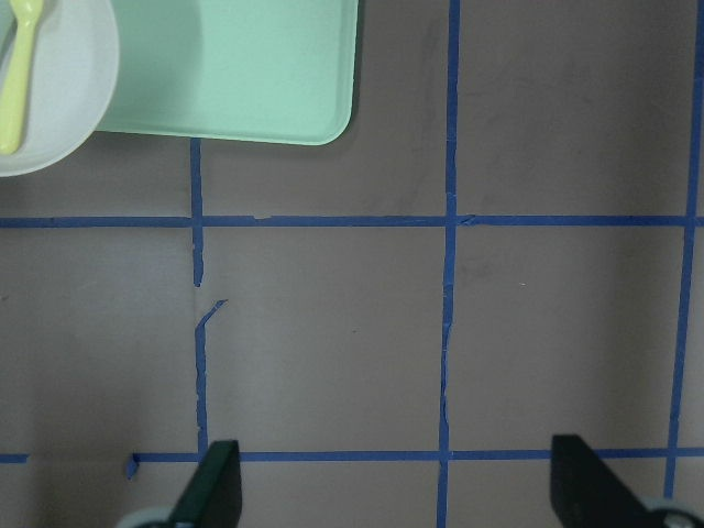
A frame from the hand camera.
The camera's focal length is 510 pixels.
> so is the mint-green tray located at 253,70 left of the tool tip or what
yep
> What vertical offset, in the gripper frame, lies between the mint-green tray located at 253,70 and the gripper's approach axis?
20.1 centimetres up.
